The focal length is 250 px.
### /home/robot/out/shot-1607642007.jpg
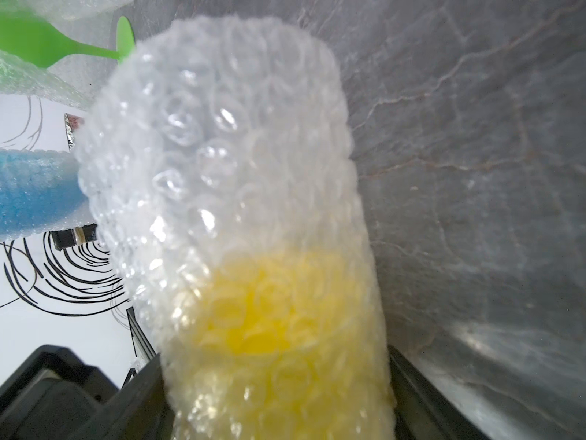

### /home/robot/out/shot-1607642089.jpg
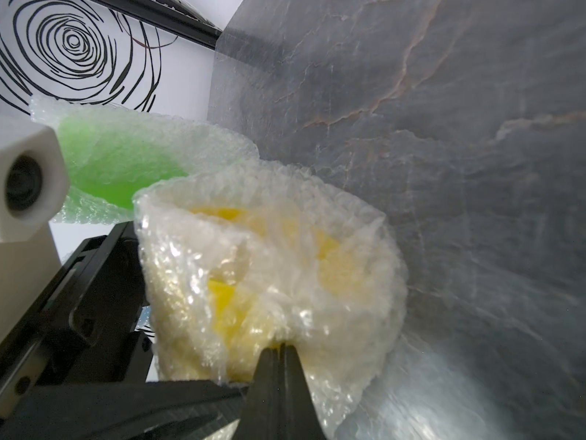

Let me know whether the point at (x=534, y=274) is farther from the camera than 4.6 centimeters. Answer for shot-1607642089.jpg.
yes
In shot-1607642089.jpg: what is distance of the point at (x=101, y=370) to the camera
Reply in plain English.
The z-distance from the camera to the point at (x=101, y=370) is 11.5 centimeters.
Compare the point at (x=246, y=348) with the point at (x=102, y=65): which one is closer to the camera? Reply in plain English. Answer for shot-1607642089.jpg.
Of the point at (x=246, y=348) and the point at (x=102, y=65), the one in front from the camera's view is the point at (x=246, y=348).
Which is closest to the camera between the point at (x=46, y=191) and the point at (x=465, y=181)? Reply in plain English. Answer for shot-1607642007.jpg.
In the depth comparison of the point at (x=46, y=191) and the point at (x=465, y=181), the closer one is the point at (x=465, y=181).
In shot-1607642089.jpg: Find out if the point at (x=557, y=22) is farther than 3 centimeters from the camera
yes
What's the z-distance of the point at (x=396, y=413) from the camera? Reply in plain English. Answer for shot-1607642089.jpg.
The depth of the point at (x=396, y=413) is 10.7 centimeters.
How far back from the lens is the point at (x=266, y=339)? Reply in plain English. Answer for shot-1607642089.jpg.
From the lens, the point at (x=266, y=339) is about 8.8 centimeters away.
